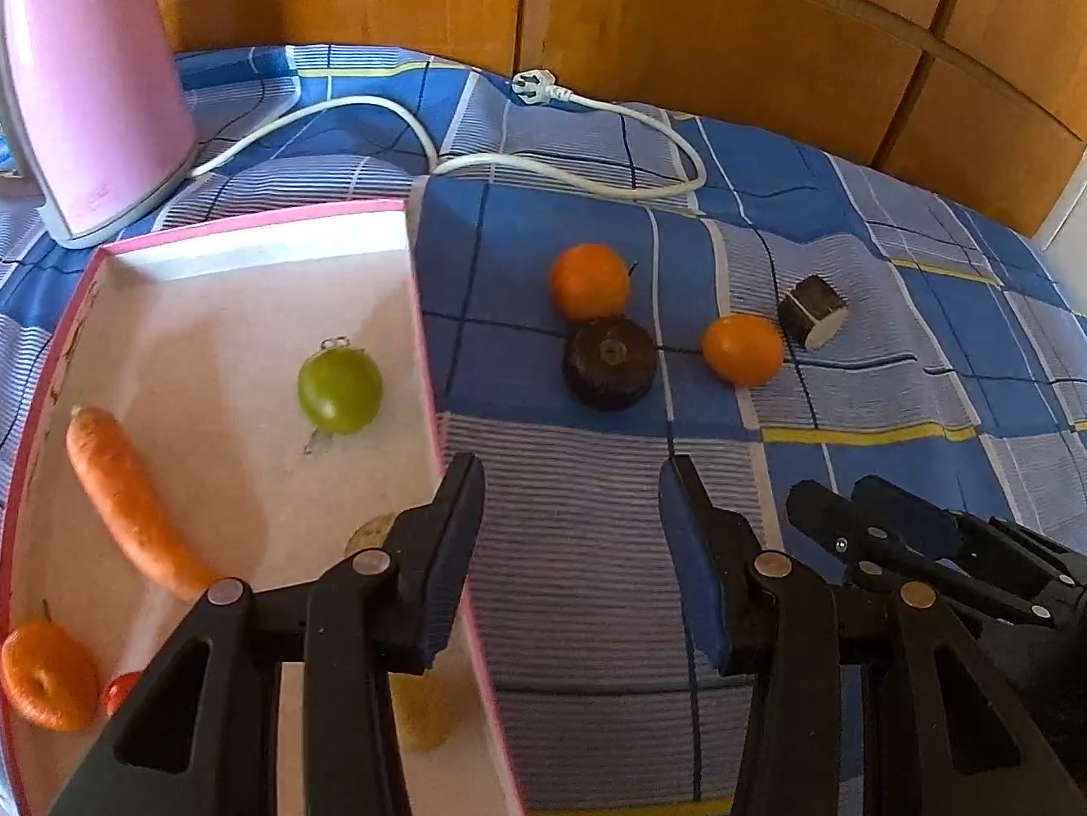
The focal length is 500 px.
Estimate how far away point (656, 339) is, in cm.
24.3
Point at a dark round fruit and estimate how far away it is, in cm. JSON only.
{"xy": [612, 352], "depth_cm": 20.7}
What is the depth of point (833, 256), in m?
0.30
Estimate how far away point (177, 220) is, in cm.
23.1
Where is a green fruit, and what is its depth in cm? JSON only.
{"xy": [339, 382], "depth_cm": 16.3}
